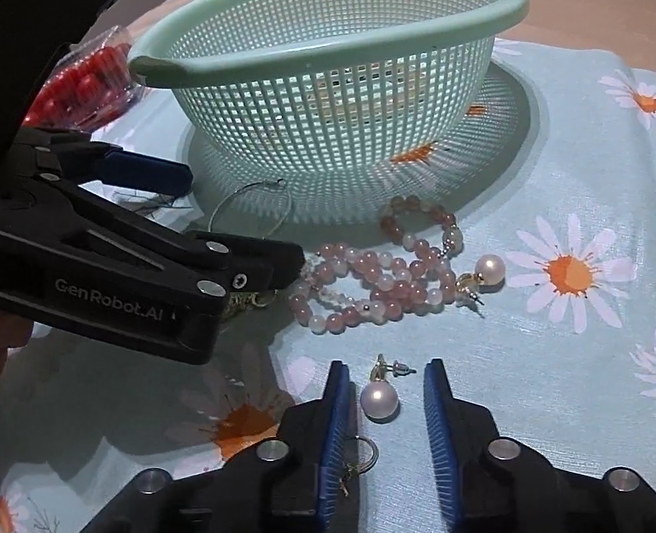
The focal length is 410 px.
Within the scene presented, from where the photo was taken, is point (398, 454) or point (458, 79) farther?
point (458, 79)

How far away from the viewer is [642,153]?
15.3 centimetres

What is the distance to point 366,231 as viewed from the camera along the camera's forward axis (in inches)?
6.67

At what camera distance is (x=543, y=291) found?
13.4 centimetres

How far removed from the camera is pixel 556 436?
3.89 inches

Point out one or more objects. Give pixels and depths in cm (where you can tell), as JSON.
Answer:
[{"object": "basket", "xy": [329, 33]}, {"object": "small gold ring", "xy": [364, 455]}, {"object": "pearl earring", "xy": [379, 398], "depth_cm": 12.0}]

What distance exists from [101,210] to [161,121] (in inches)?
7.84

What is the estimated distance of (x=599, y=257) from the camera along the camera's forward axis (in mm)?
134

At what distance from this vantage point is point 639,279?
0.123 m

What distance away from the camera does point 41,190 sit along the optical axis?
0.094 m

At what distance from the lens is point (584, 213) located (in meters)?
0.147

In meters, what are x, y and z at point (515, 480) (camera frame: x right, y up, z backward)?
(0.034, -0.041, -0.062)

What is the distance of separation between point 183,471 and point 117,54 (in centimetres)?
36.7

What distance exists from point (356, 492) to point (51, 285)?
98 millimetres

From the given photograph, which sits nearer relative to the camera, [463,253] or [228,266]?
[228,266]

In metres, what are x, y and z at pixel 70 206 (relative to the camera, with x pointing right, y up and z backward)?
(-0.071, 0.016, -0.094)

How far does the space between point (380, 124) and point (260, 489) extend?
137 millimetres

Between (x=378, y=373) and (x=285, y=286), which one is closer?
(x=378, y=373)
